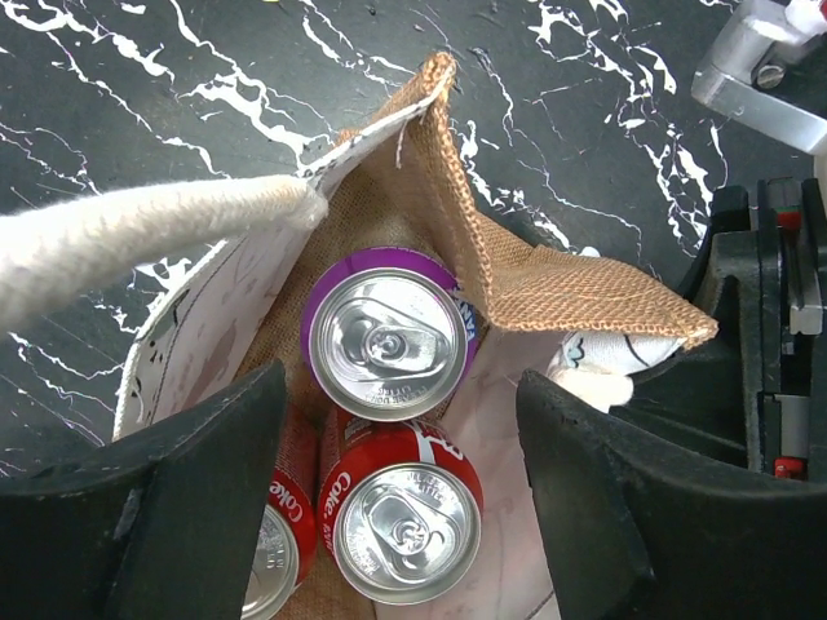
How far is the red can at (401, 496) from where the picture was taken? A rough figure will do.
Roughly 18 centimetres
Depth estimate for the purple beverage can at (389, 332), please. A rough figure will do.
Roughly 17 centimetres
